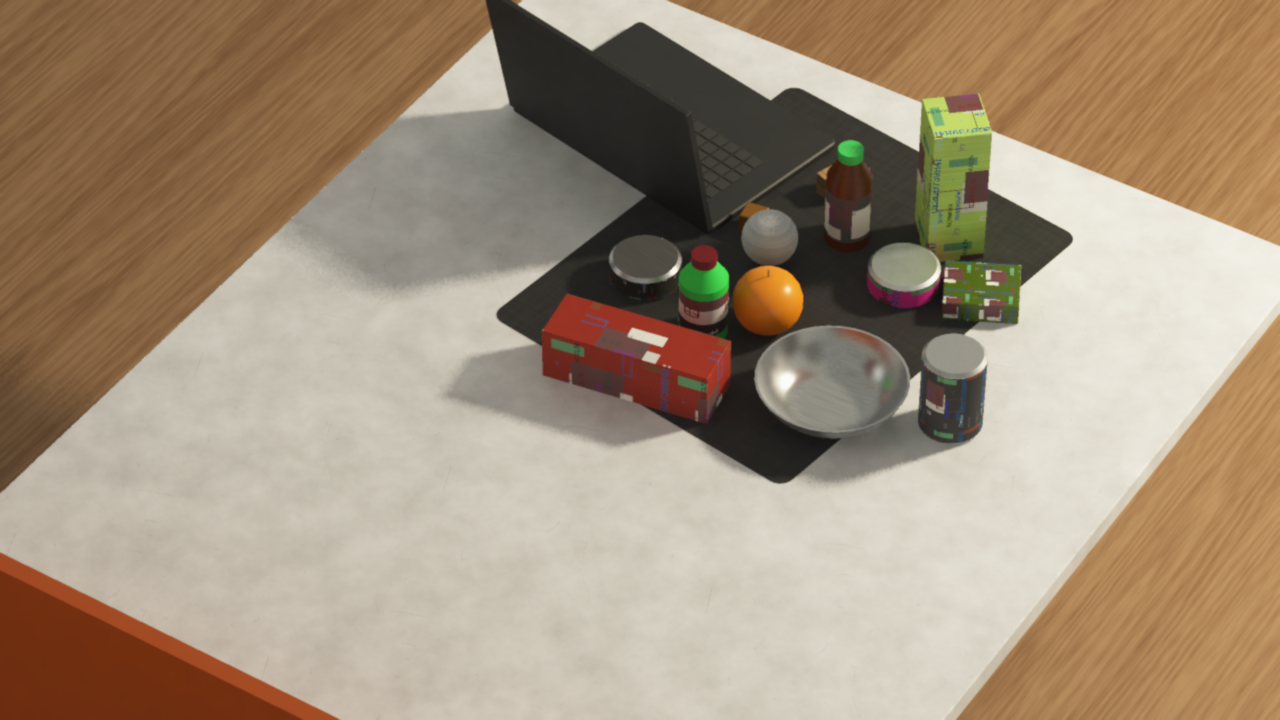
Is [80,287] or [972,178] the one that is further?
[80,287]

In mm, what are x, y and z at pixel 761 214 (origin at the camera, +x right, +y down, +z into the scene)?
(143, -171, 5312)

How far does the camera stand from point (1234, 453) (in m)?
6.061

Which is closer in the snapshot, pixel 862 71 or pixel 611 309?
pixel 611 309

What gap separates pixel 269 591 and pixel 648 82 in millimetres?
957

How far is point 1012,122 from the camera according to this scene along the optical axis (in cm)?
656.4

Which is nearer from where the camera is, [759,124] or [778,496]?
[778,496]

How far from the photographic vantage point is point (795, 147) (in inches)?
215.82

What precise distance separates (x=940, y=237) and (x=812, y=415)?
311 millimetres

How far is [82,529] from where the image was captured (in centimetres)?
501.9

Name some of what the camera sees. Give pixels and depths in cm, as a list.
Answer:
- laptop (649,125): 530.0 cm

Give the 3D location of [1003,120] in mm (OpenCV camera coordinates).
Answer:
(529, -349, 6568)

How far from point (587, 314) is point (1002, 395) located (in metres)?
0.485

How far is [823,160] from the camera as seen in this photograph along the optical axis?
5.483 metres

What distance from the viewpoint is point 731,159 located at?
17.925ft

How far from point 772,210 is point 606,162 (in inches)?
9.66

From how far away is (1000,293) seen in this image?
17.281ft

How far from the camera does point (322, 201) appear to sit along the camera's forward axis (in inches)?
213.61
